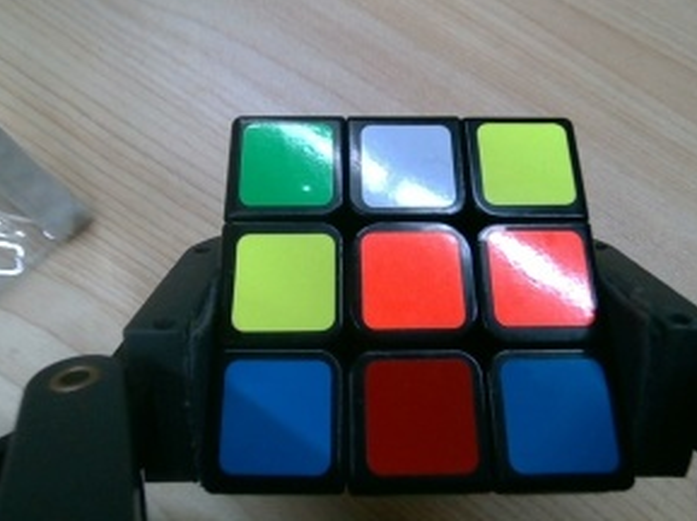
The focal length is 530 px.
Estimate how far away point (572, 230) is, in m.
0.08
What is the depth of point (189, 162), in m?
0.15
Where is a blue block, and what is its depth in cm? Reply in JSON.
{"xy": [276, 432], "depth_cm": 6.7}
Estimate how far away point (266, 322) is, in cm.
7.3
